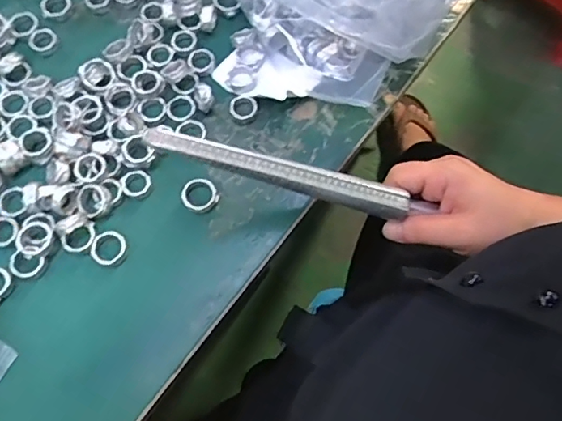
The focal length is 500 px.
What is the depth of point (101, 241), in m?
0.34
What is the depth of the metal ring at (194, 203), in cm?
35.6
